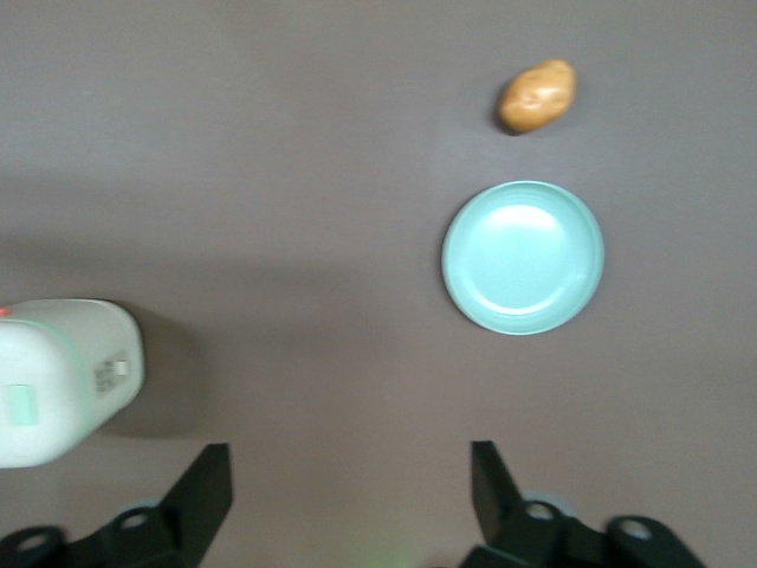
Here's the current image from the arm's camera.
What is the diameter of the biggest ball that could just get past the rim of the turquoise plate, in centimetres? 18.5 cm
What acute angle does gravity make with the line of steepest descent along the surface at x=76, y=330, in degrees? 5°
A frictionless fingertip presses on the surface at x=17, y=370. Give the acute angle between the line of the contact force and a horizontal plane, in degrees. 85°
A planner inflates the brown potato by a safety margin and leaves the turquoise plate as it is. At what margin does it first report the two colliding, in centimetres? 5.8 cm
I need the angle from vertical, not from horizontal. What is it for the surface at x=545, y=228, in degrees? 88°
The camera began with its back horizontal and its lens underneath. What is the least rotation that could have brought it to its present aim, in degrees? 10°
